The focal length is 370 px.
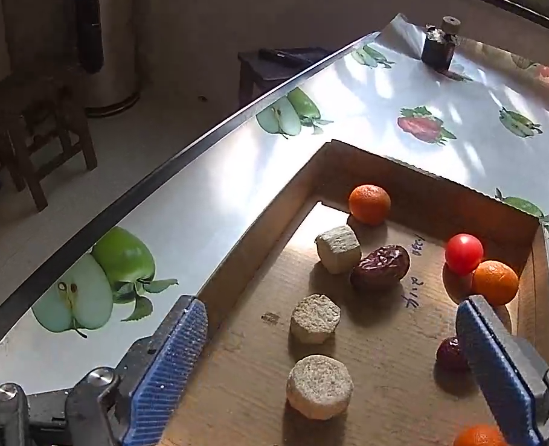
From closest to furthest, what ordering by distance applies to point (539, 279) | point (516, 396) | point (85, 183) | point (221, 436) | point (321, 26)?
point (516, 396) → point (221, 436) → point (539, 279) → point (321, 26) → point (85, 183)

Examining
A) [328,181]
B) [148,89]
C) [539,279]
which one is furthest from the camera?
[148,89]

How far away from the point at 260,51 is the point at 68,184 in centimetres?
93.1

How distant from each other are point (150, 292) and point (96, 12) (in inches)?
64.45

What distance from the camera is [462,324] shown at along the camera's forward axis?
0.335ft

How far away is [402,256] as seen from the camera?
233mm

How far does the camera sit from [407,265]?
0.778 feet

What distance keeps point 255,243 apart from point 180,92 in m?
1.842

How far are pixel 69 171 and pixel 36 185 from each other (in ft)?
0.750

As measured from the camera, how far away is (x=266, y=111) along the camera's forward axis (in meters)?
0.351

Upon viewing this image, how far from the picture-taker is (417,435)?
0.172 meters

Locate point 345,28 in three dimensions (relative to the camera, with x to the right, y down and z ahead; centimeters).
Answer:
(24.8, -72.9, 123.5)

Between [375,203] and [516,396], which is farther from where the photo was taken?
[375,203]

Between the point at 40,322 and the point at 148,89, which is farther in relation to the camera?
the point at 148,89

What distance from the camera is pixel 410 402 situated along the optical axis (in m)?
0.187

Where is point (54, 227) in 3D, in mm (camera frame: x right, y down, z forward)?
(-821, 29, 1207)

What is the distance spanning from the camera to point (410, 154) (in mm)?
364

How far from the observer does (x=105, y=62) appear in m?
1.544

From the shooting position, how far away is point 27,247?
1127 mm

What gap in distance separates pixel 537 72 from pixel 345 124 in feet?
1.511

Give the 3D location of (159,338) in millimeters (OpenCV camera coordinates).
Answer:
(-32, 31, 95)

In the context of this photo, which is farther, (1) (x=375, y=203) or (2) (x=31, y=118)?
(2) (x=31, y=118)

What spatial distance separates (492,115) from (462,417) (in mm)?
444
